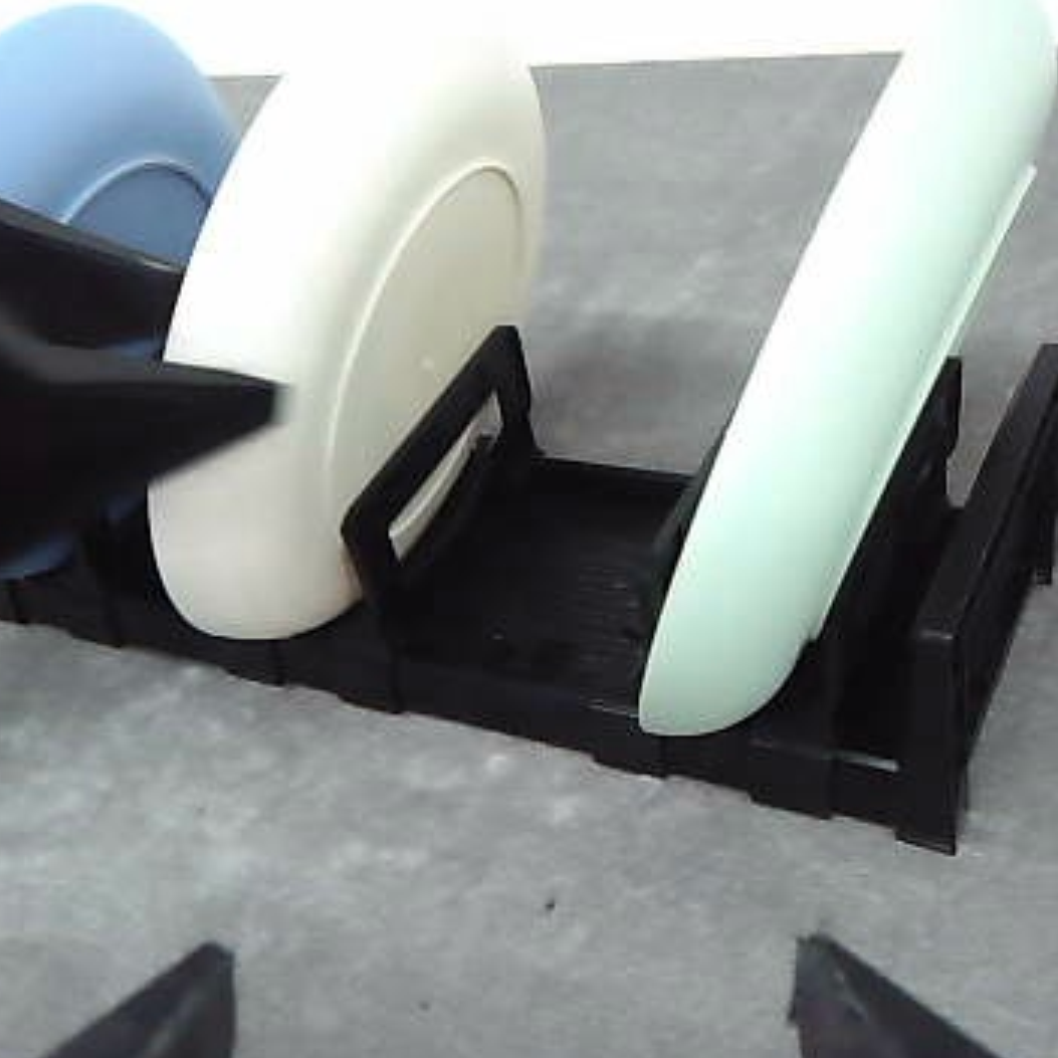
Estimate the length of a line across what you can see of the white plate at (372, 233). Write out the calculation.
Physical size: about 17.9 cm
Edges: (187, 618), (477, 39)
Size in pixels = sqrt((477 - 187)^2 + (618 - 39)^2) = 648 px
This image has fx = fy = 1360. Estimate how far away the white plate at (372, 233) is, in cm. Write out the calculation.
Depth = focal length * physical size / size in pixels = 1360 * 17.9 / 648 = 37.6 cm
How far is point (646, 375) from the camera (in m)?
0.534
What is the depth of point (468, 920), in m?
0.372
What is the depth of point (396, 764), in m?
0.419
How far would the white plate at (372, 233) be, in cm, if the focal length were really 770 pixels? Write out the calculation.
Depth = focal length * physical size / size in pixels = 770 * 17.9 / 648 = 21.3 cm
